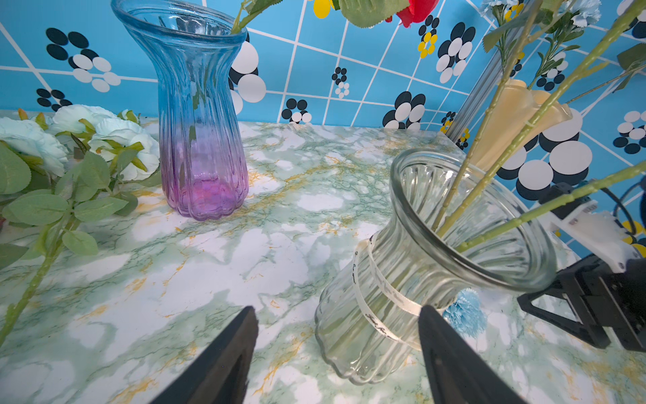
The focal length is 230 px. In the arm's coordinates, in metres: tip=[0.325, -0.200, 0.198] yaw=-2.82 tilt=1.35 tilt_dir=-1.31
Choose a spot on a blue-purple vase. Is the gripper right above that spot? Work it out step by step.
Blue-purple vase: at (203, 139)
Spot straight below the gripper: below the picture
Offset right in the picture ≈ -0.136 m
Offset up in the picture ≈ 0.190 m
Picture right, in the arm's axes = (cos(yaw), sin(yaw)) = (cos(-2.82), sin(-2.82)) = (-0.949, -0.316)
Picture up, in the arm's axes = (-sin(yaw), cos(yaw)) = (0.316, -0.949)
Move = offset right × picture right + offset up × picture up = -0.136 × (-0.949, -0.316) + 0.190 × (0.316, -0.949) = (0.189, -0.137) m
New position = tip + move = (0.325, -0.200) + (0.189, -0.137) = (0.514, -0.337) m
Distance to move = √(0.189² + (-0.137)²) = 0.233 m
Lined up (within 0.02 m)? 0.233 ≥ 0.02, so no
